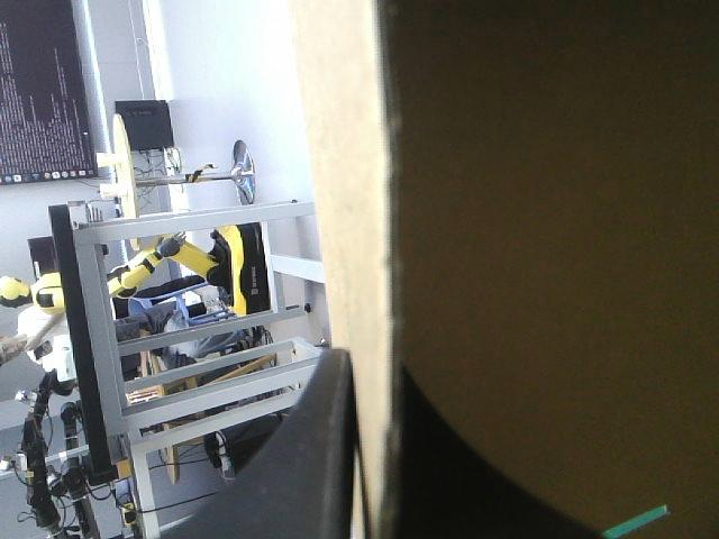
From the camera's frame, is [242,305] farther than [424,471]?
Yes

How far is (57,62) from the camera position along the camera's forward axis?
426.7 cm

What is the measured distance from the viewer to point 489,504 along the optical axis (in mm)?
64

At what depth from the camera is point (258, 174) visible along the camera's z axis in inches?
121.41

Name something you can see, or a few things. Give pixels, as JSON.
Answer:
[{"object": "box", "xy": [539, 225]}]

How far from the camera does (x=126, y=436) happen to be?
1.809 meters

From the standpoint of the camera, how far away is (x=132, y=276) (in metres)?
3.352

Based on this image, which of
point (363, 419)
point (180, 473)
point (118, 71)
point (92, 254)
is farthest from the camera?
point (118, 71)

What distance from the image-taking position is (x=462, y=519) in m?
0.060

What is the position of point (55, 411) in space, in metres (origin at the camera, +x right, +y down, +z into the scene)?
(-1.186, 0.673, 2.222)

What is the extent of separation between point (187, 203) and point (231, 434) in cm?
260.3

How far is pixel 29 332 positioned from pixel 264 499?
373.8 centimetres

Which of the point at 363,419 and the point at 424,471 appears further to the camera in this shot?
the point at 363,419

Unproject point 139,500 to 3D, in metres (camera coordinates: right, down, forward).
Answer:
(-0.726, 0.872, 1.890)

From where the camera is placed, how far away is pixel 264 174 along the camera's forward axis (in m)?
2.995

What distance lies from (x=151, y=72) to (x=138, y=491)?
3626mm

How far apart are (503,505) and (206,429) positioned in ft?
6.577

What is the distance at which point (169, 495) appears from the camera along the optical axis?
2.205 meters
